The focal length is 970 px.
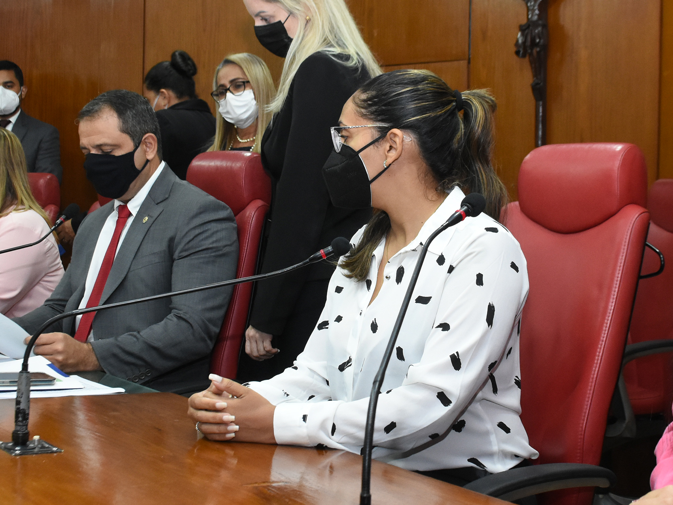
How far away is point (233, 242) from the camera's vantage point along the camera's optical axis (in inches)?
93.6

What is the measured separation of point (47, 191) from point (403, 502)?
11.2ft

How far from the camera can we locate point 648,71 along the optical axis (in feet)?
14.3

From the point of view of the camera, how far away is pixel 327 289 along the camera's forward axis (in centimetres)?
201

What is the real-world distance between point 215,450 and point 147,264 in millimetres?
1040

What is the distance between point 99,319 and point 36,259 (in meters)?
0.70

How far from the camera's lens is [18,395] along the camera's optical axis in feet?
4.66

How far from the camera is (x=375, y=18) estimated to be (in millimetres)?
5532

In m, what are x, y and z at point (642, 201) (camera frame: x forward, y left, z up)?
(1.68, -0.54, 0.09)

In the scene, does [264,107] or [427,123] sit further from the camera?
[264,107]

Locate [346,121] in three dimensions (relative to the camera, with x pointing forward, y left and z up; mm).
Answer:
(1743, -18, 233)

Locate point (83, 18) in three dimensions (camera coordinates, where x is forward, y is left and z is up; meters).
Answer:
(6.32, 1.59, 1.47)

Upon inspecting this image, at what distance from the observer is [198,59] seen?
612cm

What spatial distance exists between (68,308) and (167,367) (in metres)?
0.48

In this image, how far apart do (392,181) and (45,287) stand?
1667 millimetres

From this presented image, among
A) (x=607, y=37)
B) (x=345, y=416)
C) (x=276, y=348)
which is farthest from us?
(x=607, y=37)

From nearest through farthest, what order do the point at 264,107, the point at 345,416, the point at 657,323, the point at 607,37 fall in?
the point at 345,416, the point at 657,323, the point at 264,107, the point at 607,37

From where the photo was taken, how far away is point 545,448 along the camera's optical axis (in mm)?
1621

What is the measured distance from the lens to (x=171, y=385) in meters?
2.31

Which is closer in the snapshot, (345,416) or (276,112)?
(345,416)

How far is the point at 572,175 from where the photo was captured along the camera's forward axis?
1.75 m

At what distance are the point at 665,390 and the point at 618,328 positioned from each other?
4.27 ft
